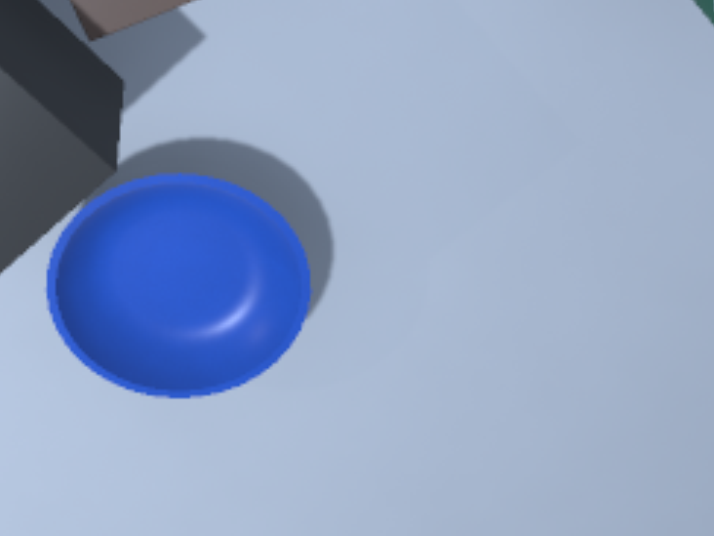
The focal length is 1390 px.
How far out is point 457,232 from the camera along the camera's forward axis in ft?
1.482

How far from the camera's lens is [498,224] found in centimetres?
45.2

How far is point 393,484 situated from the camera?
1.655 feet

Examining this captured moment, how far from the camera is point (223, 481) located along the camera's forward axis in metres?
0.496

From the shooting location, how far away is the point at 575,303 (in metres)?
0.471

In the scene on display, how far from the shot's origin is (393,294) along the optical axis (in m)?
0.461

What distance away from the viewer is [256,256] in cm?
44.3

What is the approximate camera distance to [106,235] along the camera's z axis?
433 millimetres

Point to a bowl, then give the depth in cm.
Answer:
(179, 285), 44.6 cm
